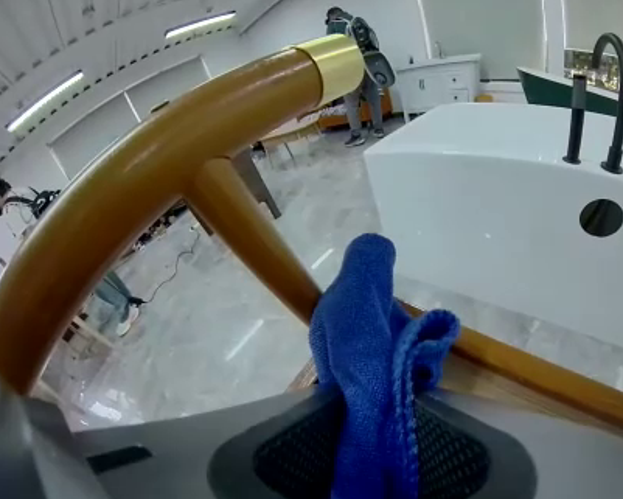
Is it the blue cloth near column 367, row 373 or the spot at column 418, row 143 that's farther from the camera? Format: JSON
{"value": "spot at column 418, row 143"}

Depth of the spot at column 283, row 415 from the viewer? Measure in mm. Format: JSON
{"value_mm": 70}

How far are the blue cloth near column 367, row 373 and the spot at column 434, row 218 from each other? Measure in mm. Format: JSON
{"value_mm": 708}

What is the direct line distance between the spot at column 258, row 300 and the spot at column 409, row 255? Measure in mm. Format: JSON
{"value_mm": 860}

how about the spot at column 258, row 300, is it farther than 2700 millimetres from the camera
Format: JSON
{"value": false}

